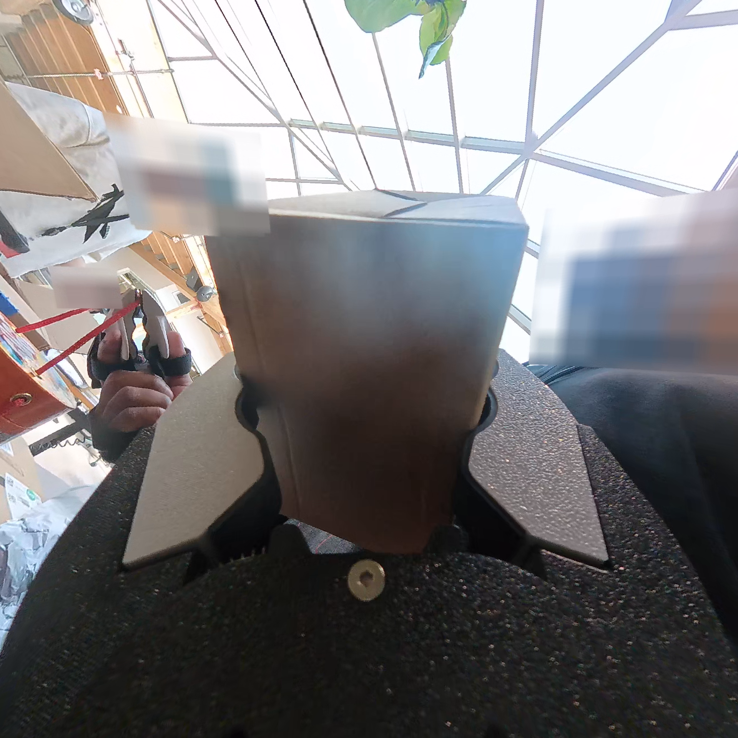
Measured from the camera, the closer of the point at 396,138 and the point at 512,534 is the point at 512,534.
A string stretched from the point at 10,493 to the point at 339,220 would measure 78.6 centimetres.
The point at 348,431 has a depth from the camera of 9.9 centimetres.
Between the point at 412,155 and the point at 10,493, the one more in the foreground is the point at 10,493.
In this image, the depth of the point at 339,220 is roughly 6.8 centimetres.
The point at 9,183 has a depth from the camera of 25.4 centimetres.
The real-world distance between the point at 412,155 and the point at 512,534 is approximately 529.7 centimetres.
